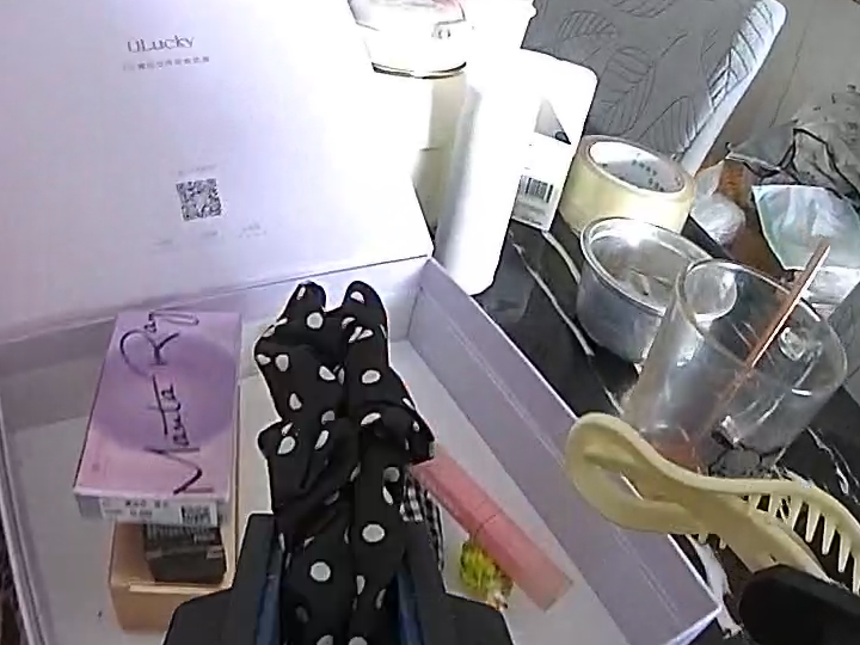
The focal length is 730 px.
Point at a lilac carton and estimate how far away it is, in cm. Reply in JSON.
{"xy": [161, 419], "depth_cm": 24.1}
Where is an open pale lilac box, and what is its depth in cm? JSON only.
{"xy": [645, 593], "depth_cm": 26.2}
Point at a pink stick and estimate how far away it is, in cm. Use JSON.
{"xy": [496, 533], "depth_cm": 26.5}
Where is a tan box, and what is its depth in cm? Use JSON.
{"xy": [167, 575], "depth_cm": 23.1}
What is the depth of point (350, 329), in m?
0.133
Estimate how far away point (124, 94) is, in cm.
32.8
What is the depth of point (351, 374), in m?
0.124
